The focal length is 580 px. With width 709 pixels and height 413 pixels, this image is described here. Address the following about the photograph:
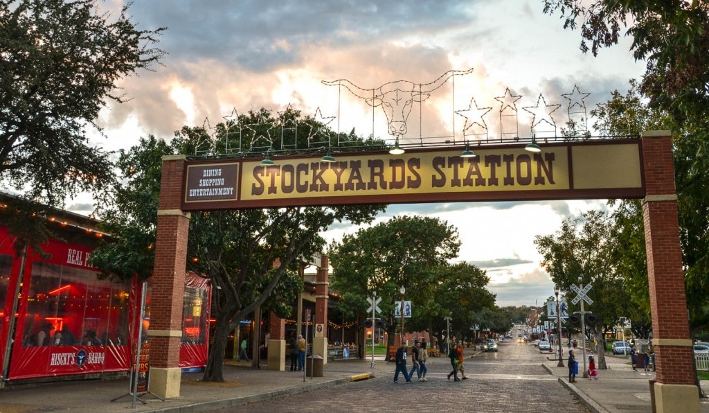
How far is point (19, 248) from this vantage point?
16.6m

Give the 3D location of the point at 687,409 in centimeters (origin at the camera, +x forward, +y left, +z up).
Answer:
(1233, -702, -427)

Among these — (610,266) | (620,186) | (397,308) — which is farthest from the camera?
(397,308)

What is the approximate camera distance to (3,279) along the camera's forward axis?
56.1 ft

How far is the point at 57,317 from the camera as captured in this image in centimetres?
1916

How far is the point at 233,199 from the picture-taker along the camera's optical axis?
15.9 m

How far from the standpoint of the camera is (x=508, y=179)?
14.4 meters

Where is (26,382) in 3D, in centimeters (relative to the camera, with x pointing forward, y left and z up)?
(1761, 988, -531)

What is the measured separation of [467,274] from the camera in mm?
64062

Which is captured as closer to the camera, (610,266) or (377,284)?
(610,266)

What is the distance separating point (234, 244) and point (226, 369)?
31.8 ft

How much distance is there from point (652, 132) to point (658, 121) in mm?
6067

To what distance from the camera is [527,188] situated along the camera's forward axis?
14.3 metres

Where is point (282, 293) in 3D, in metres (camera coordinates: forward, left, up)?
(25.72, 3.15, -3.83)

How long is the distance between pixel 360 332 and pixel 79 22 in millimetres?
38878

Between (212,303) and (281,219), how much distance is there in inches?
619

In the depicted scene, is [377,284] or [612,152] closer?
[612,152]

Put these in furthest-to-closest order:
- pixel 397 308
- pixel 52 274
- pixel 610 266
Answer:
1. pixel 397 308
2. pixel 610 266
3. pixel 52 274

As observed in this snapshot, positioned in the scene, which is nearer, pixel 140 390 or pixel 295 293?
pixel 140 390

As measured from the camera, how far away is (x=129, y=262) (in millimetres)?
19359

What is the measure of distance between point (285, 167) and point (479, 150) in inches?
201

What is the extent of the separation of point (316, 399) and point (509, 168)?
28.9ft

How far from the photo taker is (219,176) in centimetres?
1611
